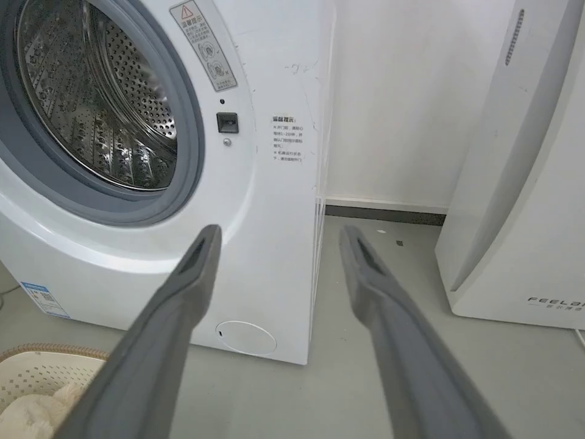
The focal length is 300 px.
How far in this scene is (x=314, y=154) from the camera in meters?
0.304

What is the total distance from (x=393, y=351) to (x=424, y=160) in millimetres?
846

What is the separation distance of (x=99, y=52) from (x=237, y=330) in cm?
69.0

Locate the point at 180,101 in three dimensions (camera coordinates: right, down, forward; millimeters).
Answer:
(-118, -124, 308)

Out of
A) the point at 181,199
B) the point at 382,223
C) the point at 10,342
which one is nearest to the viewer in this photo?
the point at 181,199

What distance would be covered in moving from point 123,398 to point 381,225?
37.25 inches

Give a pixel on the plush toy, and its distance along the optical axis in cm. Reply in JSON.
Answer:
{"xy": [23, 414], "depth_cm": 39.0}

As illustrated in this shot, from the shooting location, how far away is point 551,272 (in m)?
0.541

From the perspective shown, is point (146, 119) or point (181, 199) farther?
point (146, 119)

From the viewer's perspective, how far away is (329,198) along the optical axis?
94.7 cm

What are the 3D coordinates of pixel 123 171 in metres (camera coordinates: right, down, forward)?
(-0.392, -0.110, 0.667)

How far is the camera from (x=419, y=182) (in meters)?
0.868

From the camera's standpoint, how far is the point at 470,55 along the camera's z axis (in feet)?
2.199

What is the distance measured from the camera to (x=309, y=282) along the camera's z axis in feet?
1.374

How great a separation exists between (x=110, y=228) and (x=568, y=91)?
2.170 ft

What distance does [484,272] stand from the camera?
22.41 inches

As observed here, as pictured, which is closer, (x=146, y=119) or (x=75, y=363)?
(x=75, y=363)

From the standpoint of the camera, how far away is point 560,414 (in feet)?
1.709
